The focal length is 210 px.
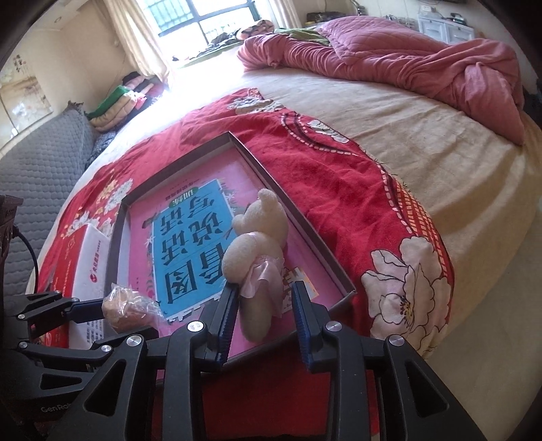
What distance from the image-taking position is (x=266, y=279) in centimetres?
10.7

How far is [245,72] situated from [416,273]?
1131 millimetres

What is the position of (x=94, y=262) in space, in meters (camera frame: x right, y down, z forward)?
(-0.205, 0.035, 0.184)

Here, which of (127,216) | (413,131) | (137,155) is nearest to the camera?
(413,131)

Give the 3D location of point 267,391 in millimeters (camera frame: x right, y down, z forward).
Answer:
(0, 112, 116)

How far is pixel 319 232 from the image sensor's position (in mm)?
175

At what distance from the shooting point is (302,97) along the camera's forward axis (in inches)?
15.85

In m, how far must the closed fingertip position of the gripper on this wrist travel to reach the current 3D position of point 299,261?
0.050

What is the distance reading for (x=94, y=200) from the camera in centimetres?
47.7

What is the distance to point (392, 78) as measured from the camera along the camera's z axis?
1.050ft

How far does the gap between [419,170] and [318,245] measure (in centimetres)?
16.4

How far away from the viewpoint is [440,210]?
14.8 centimetres

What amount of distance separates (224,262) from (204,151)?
10.06 inches

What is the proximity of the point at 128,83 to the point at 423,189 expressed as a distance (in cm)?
259.7

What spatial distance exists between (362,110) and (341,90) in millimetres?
147

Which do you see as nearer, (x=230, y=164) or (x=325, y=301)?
(x=325, y=301)

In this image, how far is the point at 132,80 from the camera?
1.473m

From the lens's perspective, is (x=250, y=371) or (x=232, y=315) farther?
(x=250, y=371)

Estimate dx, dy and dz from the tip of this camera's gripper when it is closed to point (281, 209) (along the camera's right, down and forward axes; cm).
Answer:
(1.0, -5.4, 2.6)

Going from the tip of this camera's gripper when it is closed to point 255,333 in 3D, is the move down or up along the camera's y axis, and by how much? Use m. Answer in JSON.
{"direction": "down", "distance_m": 0.022}

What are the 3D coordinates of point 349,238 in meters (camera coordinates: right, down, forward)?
(0.066, 0.005, 0.159)

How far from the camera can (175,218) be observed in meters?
0.258

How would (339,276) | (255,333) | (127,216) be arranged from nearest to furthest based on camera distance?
(255,333), (339,276), (127,216)

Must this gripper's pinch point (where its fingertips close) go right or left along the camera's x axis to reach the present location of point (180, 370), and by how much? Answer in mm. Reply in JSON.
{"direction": "left", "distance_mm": 29}

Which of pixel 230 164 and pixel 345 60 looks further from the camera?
pixel 345 60

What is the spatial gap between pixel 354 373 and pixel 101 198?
26.04 inches

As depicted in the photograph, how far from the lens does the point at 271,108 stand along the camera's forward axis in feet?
1.293
